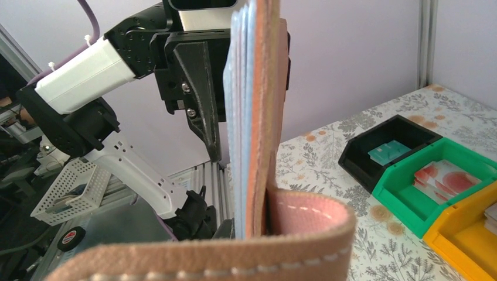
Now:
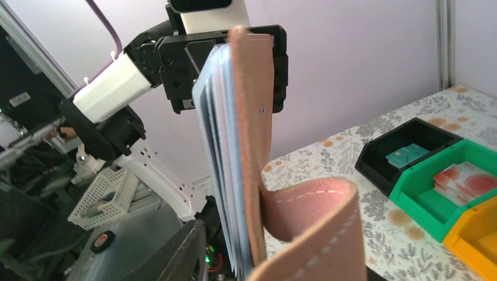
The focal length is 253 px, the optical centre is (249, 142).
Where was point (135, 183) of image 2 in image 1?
[107, 175]
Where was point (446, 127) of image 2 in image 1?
[424, 124]
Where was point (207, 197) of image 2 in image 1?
[187, 192]
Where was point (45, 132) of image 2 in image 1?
[2, 119]
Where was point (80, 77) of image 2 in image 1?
[45, 61]
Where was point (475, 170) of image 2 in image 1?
[452, 167]
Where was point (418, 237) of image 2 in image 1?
[399, 233]
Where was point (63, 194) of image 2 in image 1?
[25, 185]
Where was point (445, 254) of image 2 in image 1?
[424, 249]
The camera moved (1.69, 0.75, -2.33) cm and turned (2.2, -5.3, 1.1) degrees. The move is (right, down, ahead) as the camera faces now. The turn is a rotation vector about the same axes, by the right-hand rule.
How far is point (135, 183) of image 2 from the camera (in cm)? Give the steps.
In image 1: (107, 175)
Lens distortion: small
With the camera's turn undone = (107, 175) rotated by (-2.2, 5.3, -1.1) degrees = (136, 186)
Disparity in y = 186 - 183 = 3 px, too small to triangulate
Depth ~ 104.9 cm
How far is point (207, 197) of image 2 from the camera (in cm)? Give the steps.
In image 1: (187, 192)
Lens distortion: small
With the camera's turn undone = (187, 192) rotated by (-2.2, 5.3, -1.1) degrees = (212, 202)
Disparity in x = 212 - 207 = 5 px, too small to triangulate
Depth ~ 55.6 cm
